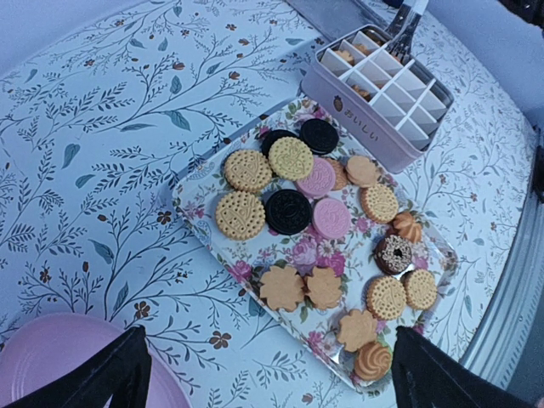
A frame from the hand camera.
How far off is the pink plate near (52, 344) from whoever took this picture? (in cm) Just the number. -> 18.5
Is the closest approach of the TCP's axis to the floral tray near (199, 191) within 4 centimeters? Answer yes or no. -> no
Is the brown cookie near (358, 326) less than 11 centimeters from the gripper's fingertips? Answer yes or no. -> no
What's the sideways correction so the jaws line up with the pink plate near (52, 344)? (in cm) Just the number. Use signs: + is right. -> -19.3
The floral tray near (199, 191) is how far from the camera? (in cm) Just the number. -> 28.0
